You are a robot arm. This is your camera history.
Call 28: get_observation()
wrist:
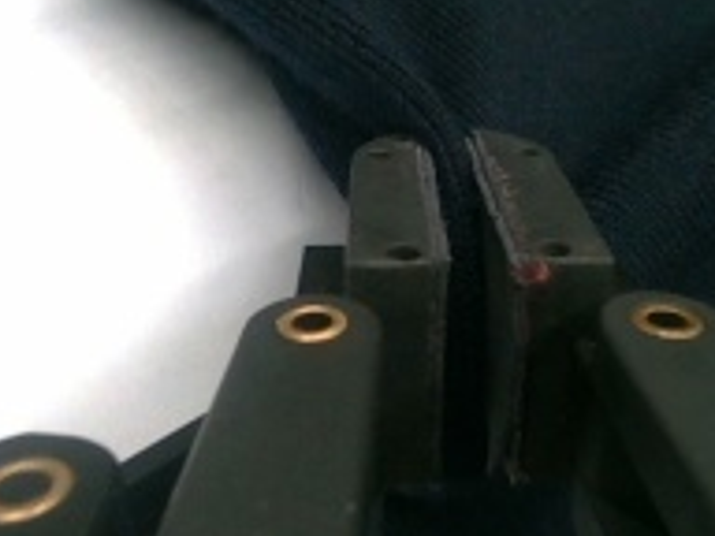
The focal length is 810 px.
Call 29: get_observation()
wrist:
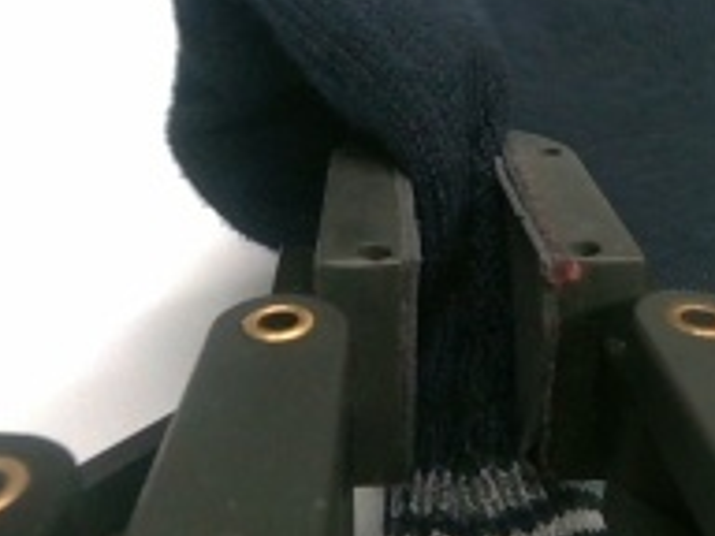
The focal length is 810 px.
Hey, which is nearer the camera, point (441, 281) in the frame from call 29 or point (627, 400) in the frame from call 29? Point (627, 400) in the frame from call 29 is in front.
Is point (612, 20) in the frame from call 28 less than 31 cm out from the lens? yes
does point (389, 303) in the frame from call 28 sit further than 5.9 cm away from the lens yes
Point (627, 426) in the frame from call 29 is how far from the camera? Around 7.8 cm.
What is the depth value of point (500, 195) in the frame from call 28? Around 10.2 cm.
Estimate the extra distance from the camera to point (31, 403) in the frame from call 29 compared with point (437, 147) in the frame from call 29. That's about 4.0 cm.
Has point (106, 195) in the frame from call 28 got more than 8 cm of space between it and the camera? yes
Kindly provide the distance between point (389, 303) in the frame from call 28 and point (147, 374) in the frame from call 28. About 5.7 cm.
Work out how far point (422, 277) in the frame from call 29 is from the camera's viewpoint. I'd say 10.2 cm.
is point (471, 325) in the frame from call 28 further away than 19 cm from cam no
